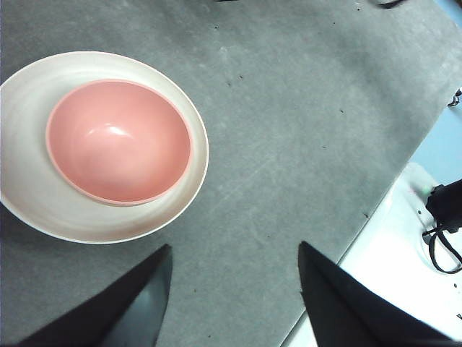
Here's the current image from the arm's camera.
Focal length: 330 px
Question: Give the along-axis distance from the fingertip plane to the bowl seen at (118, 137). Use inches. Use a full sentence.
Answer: Projected onto the approach axis, the distance from the fingertips to the bowl seen at (118, 137) comes to 8.7 in.

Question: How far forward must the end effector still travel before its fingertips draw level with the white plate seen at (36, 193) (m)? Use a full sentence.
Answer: Moving straight along its axis, the tool tip reaches the level of the white plate seen at (36, 193) after 0.138 m.

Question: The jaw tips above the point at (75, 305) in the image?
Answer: Yes.

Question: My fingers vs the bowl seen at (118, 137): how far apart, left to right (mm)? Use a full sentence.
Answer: The lateral shift required before the jaws line up with the bowl seen at (118, 137) is 122 mm left.

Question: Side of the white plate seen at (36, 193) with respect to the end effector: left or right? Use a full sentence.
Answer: Aligning the TCP with the white plate seen at (36, 193) requires a shift to the left.

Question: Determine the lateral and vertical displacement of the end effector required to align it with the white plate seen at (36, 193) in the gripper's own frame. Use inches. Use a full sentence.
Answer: It's 6.4 in left and 1.4 in down in the gripper's frame.

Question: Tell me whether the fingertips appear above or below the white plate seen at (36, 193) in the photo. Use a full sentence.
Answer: In the photo, the fingertips are below the white plate seen at (36, 193).

